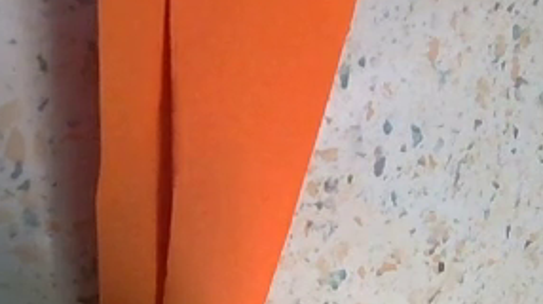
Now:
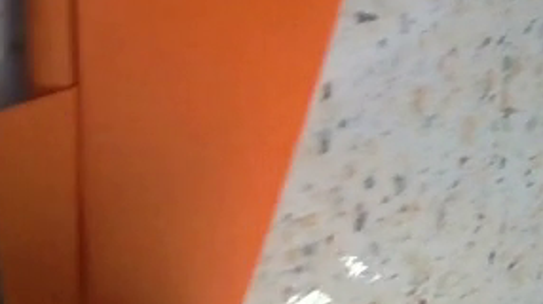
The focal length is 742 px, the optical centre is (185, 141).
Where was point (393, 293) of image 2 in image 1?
[412, 249]
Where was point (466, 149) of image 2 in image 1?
[480, 111]
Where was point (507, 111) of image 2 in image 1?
[518, 80]
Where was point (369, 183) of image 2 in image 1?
[387, 128]
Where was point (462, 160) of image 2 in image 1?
[476, 123]
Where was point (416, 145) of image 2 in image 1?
[432, 97]
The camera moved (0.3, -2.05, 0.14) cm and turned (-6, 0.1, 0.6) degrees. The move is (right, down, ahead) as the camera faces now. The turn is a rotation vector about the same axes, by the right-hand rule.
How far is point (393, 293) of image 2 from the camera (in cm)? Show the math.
Same point in image 1: (412, 249)
Lens distortion: small
Corrected for the turn = (412, 249) rotated by (6, -0.1, -0.6) degrees = (409, 168)
Shift in y = 168 - 293 = -125 px
Pixels from centre = 168 - 141 = 27 px
Depth = (focal length · move down - pixels from centre · move ahead) / shift = (742 · (-2.05) - 27 · 0.14) / (-125) = (-1521.1 - 3.78) / (-125) = -1524.88 / (-125) = 12.2 cm
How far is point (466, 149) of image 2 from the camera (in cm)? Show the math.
Same point in image 1: (480, 111)
Lens distortion: small
Corrected for the turn = (480, 111) rotated by (6, -0.1, -0.6) degrees = (481, 29)
Shift in y = 29 - 149 = -120 px
Pixels from centre = 29 - 141 = -112 px
Depth = (focal length · move down - pixels from centre · move ahead) / shift = (742 · (-2.05) - (-112) · 0.14) / (-120) = (-1521.1 - (-15.68)) / (-120) = -1505.42 / (-120) = 12.5 cm
